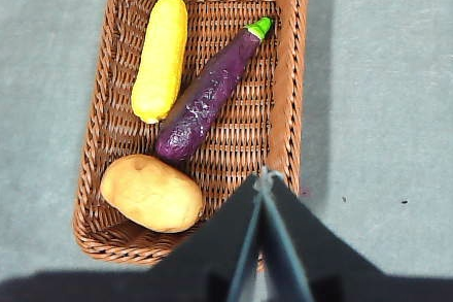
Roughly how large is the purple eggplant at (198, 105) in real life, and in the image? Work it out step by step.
Real size ≈ 14.8 cm
Opposite edges: (165, 161), (248, 25)
Size in the image = sqrt((248 - 165)^2 + (161 - 25)^2) = 159 px
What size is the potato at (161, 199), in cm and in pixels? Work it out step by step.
Real size ≈ 8.9 cm
Opposite edges: (107, 168), (196, 219)
Size in the image = sqrt((196 - 107)^2 + (219 - 168)^2) = 103 px
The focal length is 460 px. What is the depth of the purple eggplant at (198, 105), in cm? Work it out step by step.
Distance = focal length * real size / size in the image = 460 * 14.8 / 159 = 42.8 cm
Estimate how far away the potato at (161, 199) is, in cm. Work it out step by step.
Distance = focal length * real size / size in the image = 460 * 8.9 / 103 = 39.7 cm
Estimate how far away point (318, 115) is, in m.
0.452
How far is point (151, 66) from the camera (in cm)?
43.1
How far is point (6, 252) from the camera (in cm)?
46.8
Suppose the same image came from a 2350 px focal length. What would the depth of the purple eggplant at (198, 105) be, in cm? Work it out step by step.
Distance = focal length * real size / size in the image = 2350 * 14.8 / 159 = 218.7 cm
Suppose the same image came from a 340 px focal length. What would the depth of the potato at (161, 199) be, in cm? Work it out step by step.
Distance = focal length * real size / size in the image = 340 * 8.9 / 103 = 29.4 cm
